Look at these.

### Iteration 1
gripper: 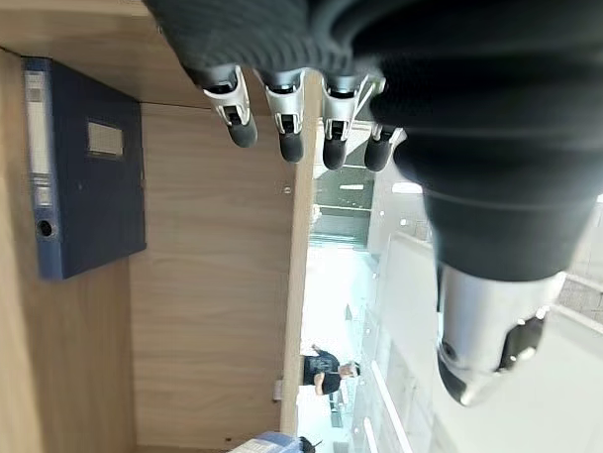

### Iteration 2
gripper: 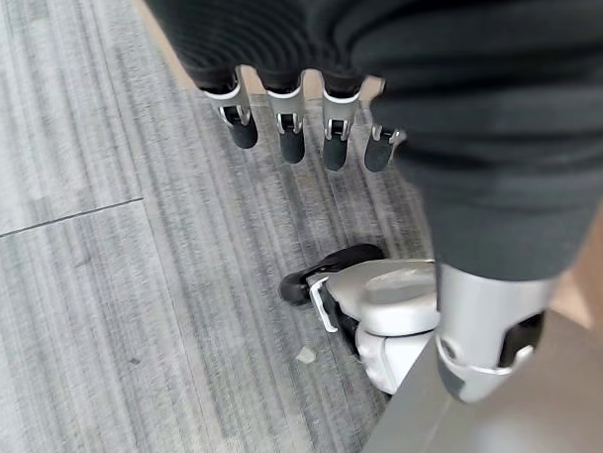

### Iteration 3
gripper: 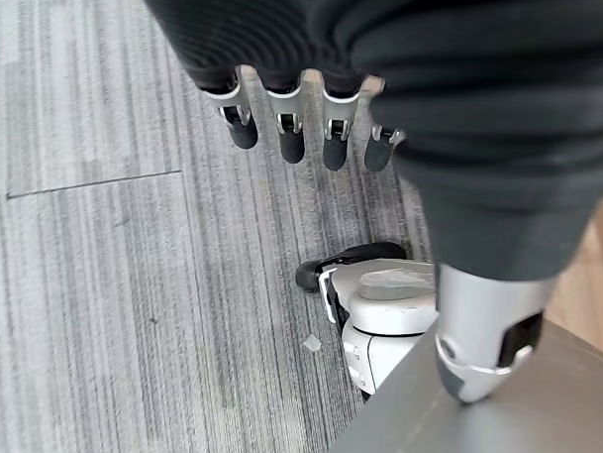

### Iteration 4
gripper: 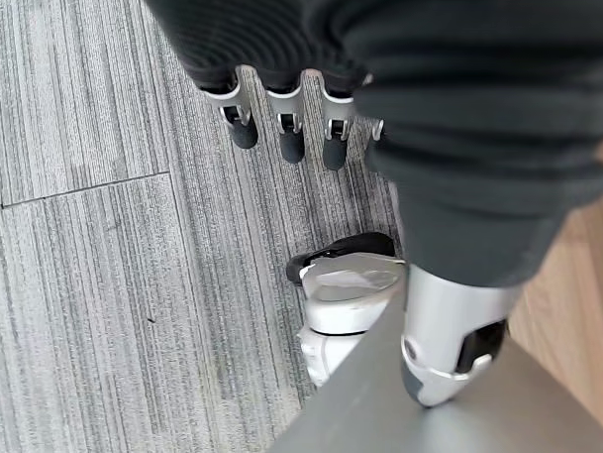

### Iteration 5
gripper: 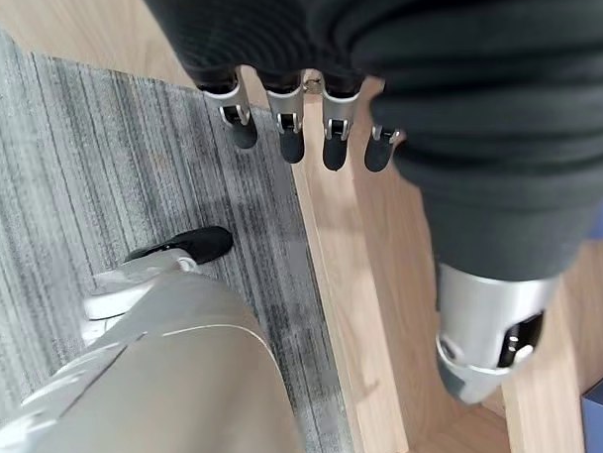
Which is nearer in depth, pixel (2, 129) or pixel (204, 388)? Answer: pixel (204, 388)
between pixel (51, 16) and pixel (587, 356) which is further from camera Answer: pixel (51, 16)
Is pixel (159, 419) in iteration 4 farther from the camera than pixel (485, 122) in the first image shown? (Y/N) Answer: Y.
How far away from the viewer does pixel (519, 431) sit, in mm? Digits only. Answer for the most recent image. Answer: 284
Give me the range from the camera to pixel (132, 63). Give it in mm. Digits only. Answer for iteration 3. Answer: 595
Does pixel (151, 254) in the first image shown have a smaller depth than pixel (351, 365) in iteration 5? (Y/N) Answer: Y.
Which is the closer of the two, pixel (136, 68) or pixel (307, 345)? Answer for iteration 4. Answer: pixel (307, 345)
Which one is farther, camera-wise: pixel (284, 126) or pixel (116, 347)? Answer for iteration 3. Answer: pixel (116, 347)
